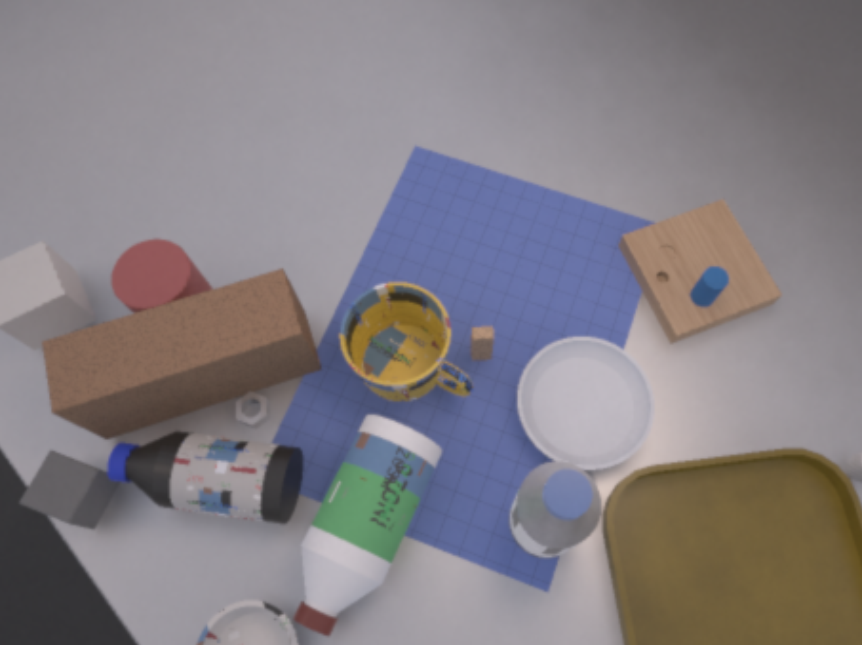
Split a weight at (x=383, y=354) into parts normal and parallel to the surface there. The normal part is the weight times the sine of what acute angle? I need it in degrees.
About 90°
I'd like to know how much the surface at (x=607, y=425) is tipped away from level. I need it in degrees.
About 0°
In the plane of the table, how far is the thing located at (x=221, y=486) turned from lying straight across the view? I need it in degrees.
About 9°
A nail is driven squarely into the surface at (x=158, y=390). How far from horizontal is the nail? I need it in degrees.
About 0°
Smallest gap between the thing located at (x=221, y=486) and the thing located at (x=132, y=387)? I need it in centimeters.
About 1.8 cm
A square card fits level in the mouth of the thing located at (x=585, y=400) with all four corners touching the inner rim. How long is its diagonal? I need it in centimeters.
About 10.7 cm
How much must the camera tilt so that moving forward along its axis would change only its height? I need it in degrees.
About 22°
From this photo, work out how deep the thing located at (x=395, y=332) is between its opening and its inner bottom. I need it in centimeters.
About 6.9 cm
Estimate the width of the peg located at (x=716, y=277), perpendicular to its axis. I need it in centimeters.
About 2.2 cm
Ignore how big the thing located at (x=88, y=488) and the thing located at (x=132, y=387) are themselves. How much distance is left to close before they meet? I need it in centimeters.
About 2.3 cm
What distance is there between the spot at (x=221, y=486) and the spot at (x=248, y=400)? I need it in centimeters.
About 9.2 cm
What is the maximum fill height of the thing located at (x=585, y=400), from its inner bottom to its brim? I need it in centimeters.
About 1.6 cm
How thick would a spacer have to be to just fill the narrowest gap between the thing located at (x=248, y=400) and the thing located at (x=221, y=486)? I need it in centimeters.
About 2.0 cm
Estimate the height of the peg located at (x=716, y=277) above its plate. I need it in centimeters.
About 3.8 cm
